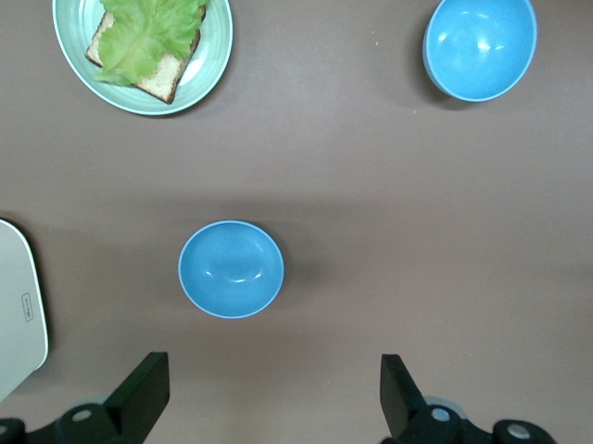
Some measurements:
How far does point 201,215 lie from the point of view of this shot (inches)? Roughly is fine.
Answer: Point 201,215 sits about 19 inches away.
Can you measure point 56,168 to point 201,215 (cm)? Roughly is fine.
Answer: That's roughly 19 centimetres.
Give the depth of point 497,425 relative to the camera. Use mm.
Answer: Depth: 99 millimetres.
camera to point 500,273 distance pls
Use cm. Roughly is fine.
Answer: Around 55 centimetres.
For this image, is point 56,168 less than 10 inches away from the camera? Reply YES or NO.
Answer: NO.
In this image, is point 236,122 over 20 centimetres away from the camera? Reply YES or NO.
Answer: YES.
